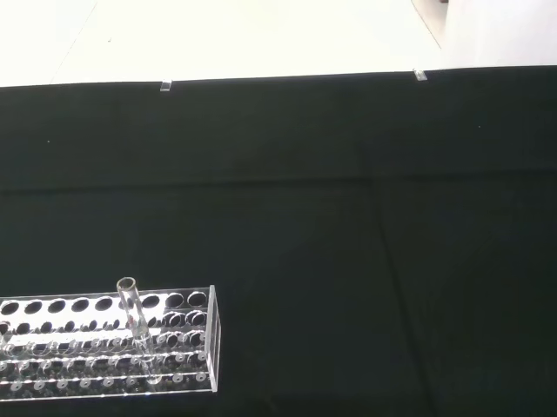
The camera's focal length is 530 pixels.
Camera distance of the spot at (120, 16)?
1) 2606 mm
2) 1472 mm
1)
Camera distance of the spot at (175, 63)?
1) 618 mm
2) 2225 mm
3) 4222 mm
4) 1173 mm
2)
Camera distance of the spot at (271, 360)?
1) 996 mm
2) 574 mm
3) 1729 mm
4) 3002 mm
2)
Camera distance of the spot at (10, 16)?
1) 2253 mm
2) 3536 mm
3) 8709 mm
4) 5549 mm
1)
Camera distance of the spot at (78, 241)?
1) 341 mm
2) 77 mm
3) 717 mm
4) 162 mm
3)
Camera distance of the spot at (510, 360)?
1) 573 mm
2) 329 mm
1)
